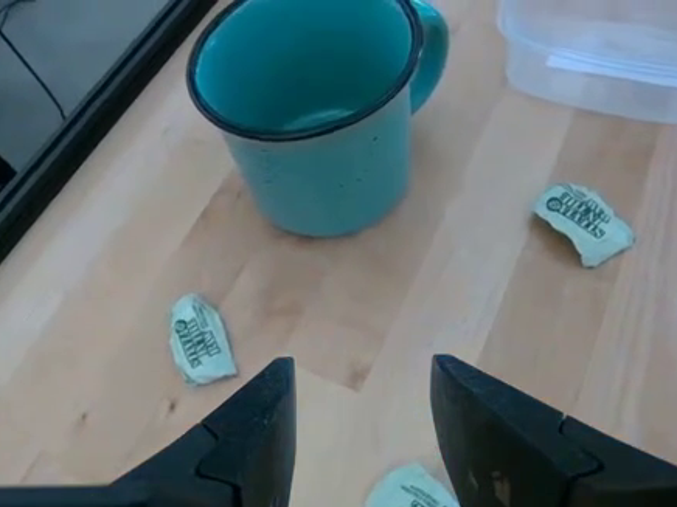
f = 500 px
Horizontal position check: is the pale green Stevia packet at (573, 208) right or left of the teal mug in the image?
right

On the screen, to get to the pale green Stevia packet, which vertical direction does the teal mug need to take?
down

